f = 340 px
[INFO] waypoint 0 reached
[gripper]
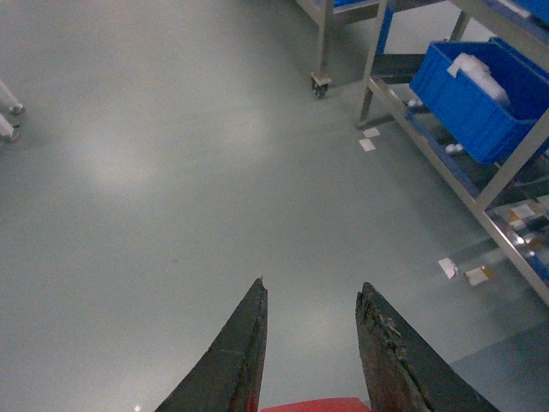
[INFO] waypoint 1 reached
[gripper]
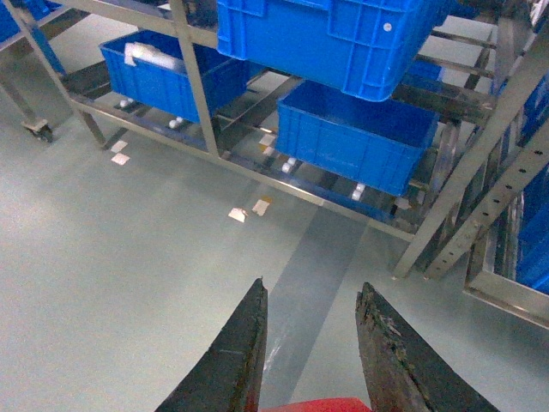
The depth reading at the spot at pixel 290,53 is 540 millimetres.
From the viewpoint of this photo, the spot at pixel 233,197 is 1302 millimetres away.
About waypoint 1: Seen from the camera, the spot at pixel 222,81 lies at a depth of 1156 millimetres.
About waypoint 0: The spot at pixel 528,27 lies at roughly 714 millimetres from the camera.
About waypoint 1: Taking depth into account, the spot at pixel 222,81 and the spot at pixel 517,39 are 835 millimetres apart.
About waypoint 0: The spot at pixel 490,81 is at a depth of 978 millimetres.
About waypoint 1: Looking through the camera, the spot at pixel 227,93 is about 1217 millimetres away.
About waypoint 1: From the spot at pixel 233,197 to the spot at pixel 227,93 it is 379 millimetres.
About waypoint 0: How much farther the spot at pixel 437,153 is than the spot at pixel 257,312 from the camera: 967 millimetres.
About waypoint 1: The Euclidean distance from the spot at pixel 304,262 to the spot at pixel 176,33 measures 749 millimetres.
